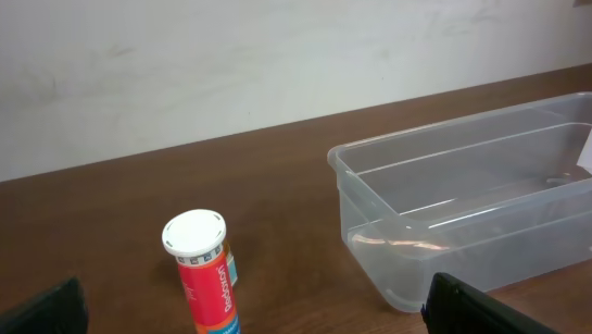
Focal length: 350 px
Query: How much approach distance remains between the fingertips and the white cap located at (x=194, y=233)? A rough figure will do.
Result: 8 centimetres
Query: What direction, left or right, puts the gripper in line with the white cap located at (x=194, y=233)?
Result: left
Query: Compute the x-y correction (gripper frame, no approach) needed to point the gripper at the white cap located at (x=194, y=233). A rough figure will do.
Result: 3 centimetres left; 4 centimetres down
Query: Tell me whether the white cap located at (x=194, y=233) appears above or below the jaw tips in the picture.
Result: above
